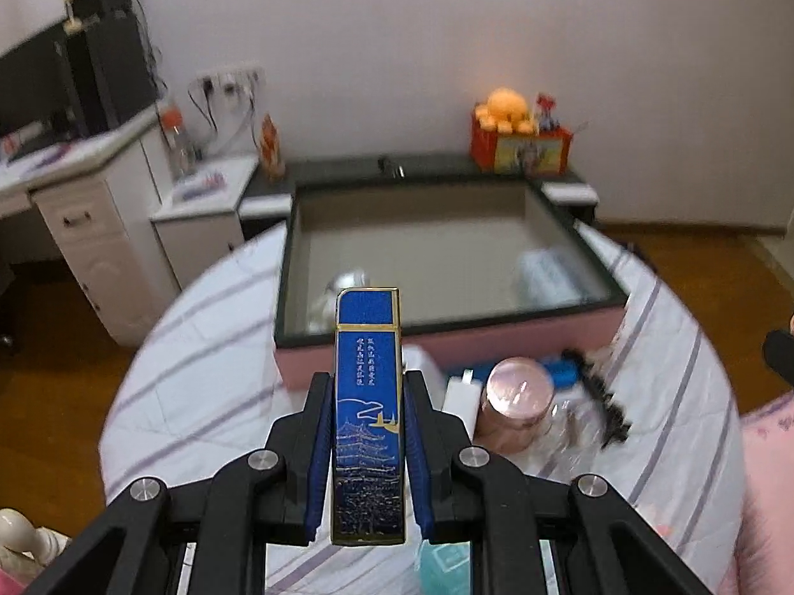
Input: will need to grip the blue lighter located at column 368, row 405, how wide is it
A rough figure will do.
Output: About 2 centimeters.
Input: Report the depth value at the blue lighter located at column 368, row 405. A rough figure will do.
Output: About 10 centimeters.
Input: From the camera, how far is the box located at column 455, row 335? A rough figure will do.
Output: About 27 centimeters.
